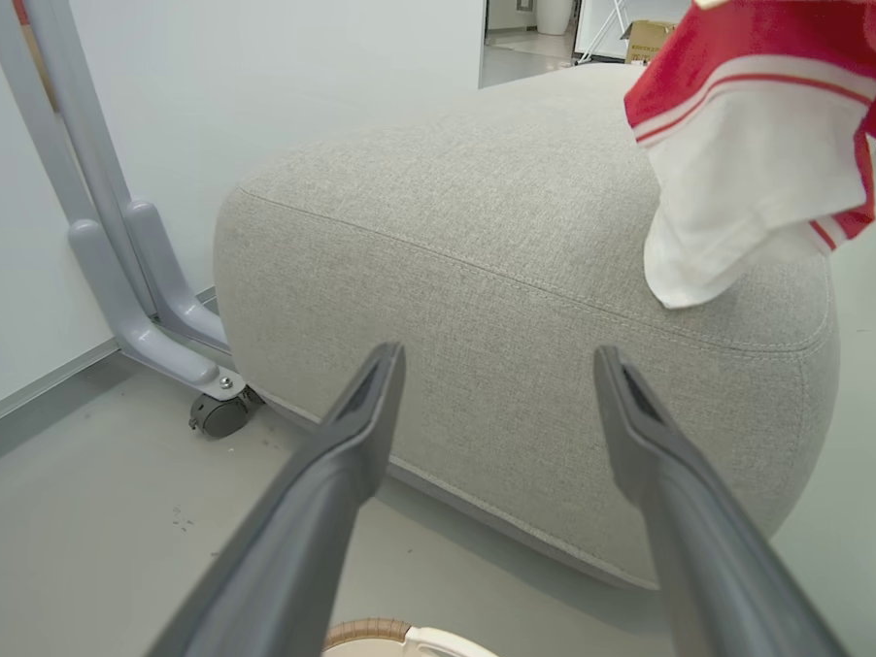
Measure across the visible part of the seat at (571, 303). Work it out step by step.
Real span ≈ 48.4 cm
Edge pixels: (308, 147), (820, 451)
Span in pixels = √((820 - 308)² + (451 - 147)²) = 595 px
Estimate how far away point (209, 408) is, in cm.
57.3
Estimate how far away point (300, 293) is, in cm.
39.7
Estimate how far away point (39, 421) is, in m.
0.578
